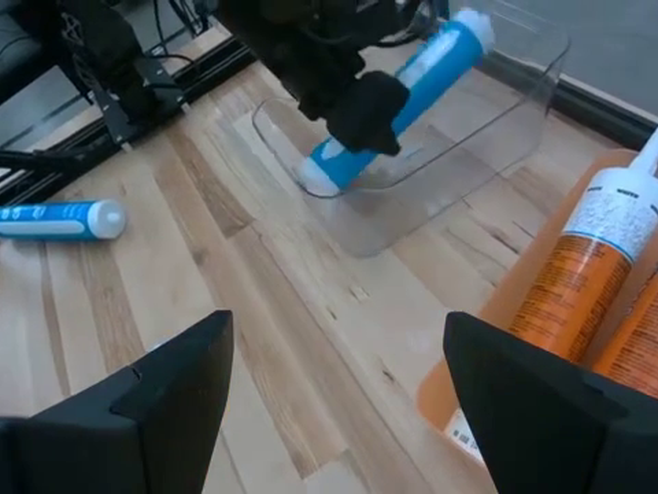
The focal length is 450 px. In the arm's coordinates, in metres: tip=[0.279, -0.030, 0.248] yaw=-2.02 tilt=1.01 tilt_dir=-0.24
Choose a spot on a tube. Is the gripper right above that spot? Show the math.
Tube: at (614, 220)
Going straight down, the gripper lands at: (429, 481)
Gap right in the picture ≈ 0.145 m
Gap up in the picture ≈ 0.134 m
Picture right, in the arm's axes = (cos(yaw), sin(yaw)) = (cos(-2.02), sin(-2.02)) = (-0.434, -0.901)
Picture up, in the arm's axes = (-sin(yaw), cos(yaw)) = (0.901, -0.434)
Move = gap right × picture right + gap up × picture up = 0.145 × (-0.434, -0.901) + 0.134 × (0.901, -0.434) = (0.058, -0.189) m
Target = tip + move = (0.279, -0.030) + (0.058, -0.189) = (0.337, -0.219) m
Length of the move = √(0.058² + (-0.189)²) = 0.198 m
Lined up (within 0.02 m)? 0.198 ≥ 0.02, so no
